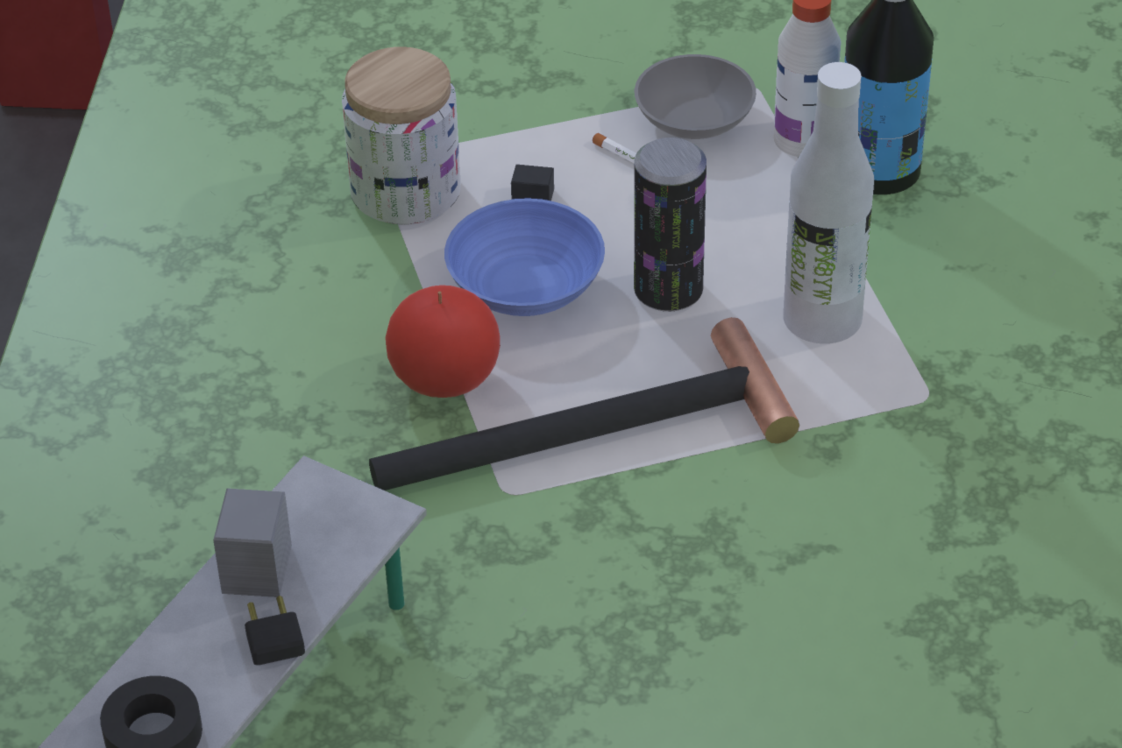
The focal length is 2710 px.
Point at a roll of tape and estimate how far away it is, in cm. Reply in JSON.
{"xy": [149, 702], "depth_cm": 168.5}
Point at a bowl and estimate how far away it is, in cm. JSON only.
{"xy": [525, 255], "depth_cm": 209.9}
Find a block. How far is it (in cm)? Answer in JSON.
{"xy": [532, 182], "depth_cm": 213.1}
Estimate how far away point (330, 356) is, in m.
2.03
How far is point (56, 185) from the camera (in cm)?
351.2
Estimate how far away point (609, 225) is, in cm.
212.9
